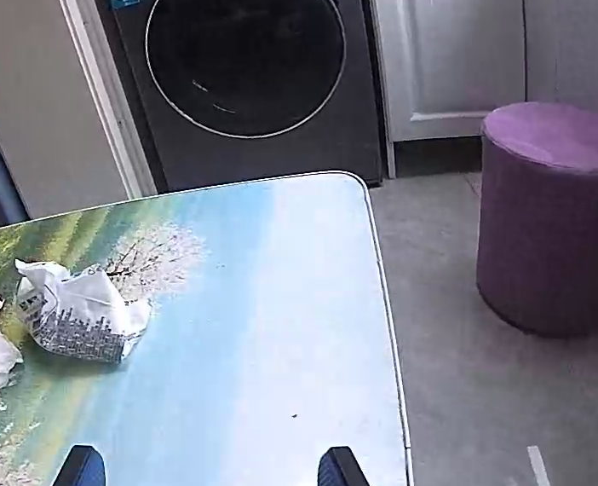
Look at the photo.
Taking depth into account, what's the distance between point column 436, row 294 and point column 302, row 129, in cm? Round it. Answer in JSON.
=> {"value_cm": 55}
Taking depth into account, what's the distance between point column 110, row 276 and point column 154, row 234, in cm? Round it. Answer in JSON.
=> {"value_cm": 6}
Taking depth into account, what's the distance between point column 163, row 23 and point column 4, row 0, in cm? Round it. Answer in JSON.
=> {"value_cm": 40}
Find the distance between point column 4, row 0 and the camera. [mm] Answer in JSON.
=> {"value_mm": 1035}
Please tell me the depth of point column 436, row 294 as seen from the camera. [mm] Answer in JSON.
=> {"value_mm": 1058}
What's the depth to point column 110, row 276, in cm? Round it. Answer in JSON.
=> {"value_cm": 42}
